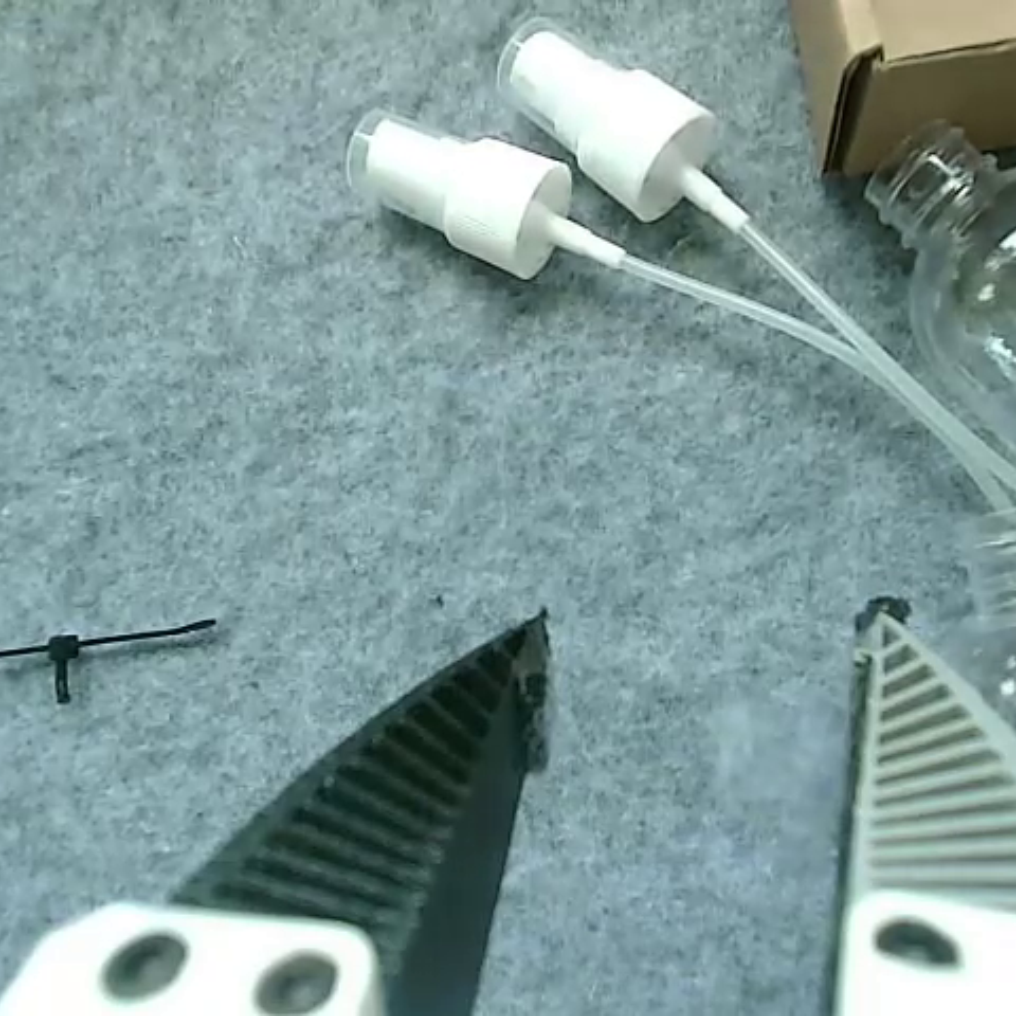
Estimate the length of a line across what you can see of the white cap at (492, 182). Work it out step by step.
Actual size ≈ 2.1 cm
Endpoints: (462, 248), (510, 146)
Apparent size = √((510 - 462)² + (248 - 146)²) = 113 px
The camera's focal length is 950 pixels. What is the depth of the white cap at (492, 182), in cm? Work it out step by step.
Distance = focal length · actual size / apparent size = 950 · 2.1 / 113 = 17.7 cm
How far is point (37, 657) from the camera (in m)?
0.207
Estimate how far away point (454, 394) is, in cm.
19.6
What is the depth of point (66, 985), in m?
0.072
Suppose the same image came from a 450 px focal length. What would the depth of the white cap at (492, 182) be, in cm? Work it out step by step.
Distance = focal length · actual size / apparent size = 450 · 2.1 / 113 = 8.4 cm
